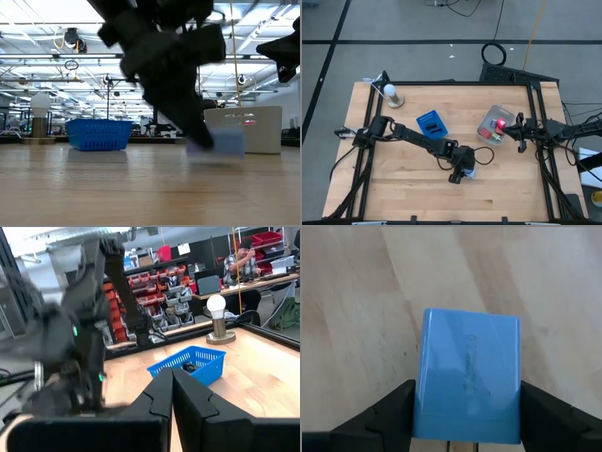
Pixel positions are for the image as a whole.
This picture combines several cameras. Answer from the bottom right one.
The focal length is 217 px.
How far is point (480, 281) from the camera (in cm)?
13.9
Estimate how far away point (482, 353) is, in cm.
9.5
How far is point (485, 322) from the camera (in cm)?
9.9
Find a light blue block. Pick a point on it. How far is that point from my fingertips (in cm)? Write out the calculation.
Where the fingertips would meet: pixel (462, 387), depth ≈ 11.0 cm
Light blue block: pixel (470, 377), depth ≈ 9.3 cm
Ahead = object depth − fingertip depth = 9.3 − 11.0 = -1.7 cm
Right of the fingertips ≈ 0.2 cm
Down from the fingertips ≈ -0.7 cm
Distance = √(ahead² + right² + down²) = √((-1.7)² + 0.2² + (-0.7)²) = 1.8 cm
